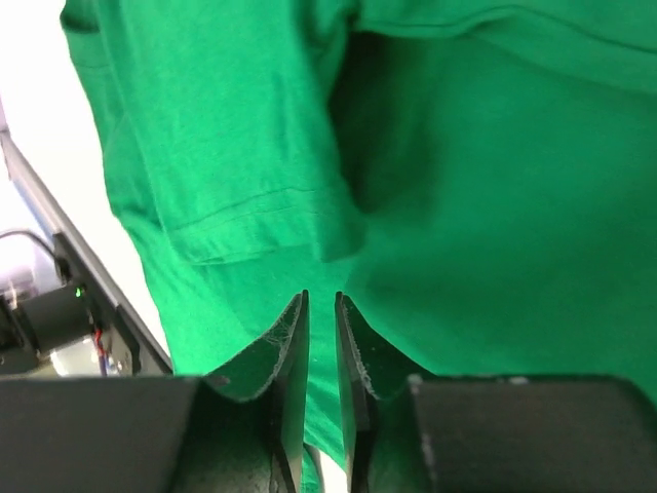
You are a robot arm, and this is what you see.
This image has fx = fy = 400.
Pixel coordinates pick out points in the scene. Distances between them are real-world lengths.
dist pixel column 476, row 128 to pixel column 31, row 270: 818 millimetres
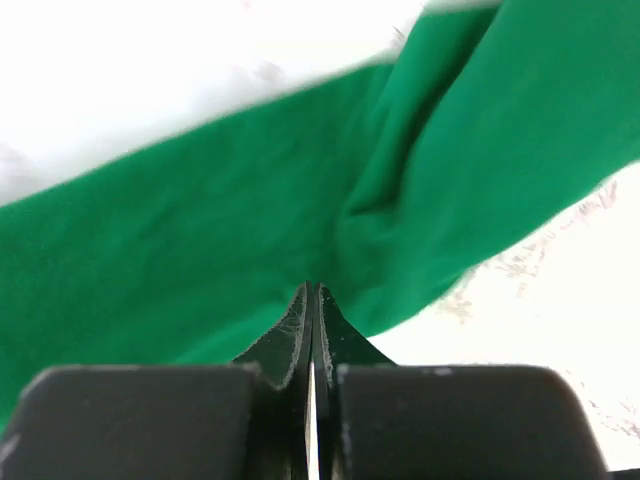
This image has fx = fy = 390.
dist pixel column 351, row 332 to pixel column 144, row 338: 156 millimetres
